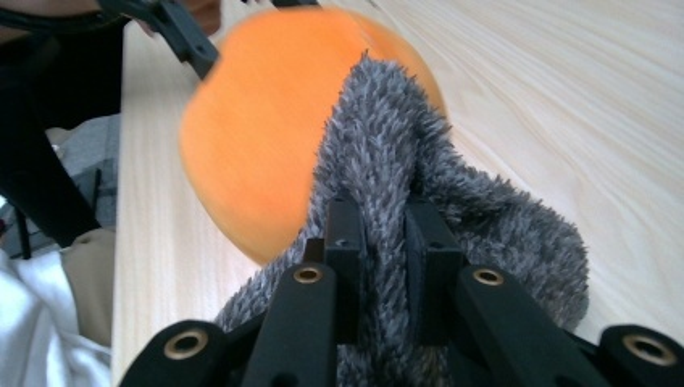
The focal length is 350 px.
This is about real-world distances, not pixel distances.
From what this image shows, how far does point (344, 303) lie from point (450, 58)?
0.845 feet

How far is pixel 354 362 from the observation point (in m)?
0.076

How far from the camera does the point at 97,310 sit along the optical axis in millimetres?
278

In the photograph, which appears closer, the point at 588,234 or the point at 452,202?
the point at 452,202

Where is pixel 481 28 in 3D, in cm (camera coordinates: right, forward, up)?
(12.1, 30.0, 14.4)

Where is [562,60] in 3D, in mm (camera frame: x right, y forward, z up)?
(162, 254, 98)

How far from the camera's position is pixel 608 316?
0.143 metres

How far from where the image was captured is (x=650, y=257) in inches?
6.12

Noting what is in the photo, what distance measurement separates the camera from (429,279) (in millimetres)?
70

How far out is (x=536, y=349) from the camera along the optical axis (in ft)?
0.161

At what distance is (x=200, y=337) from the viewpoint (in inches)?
2.25

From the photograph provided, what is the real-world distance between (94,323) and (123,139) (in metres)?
0.147

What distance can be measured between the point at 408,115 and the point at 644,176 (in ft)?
0.554

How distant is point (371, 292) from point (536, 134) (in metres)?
0.184

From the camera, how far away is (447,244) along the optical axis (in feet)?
0.231

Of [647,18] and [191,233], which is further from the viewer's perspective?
[647,18]

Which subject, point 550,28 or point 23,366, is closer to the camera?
point 23,366

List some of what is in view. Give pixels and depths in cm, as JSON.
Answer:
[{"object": "orange plush ball", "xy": [260, 136], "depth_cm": 13.3}, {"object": "grey fuzzy cloth", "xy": [452, 194], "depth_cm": 9.1}, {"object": "table", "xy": [567, 105], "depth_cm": 22.4}]
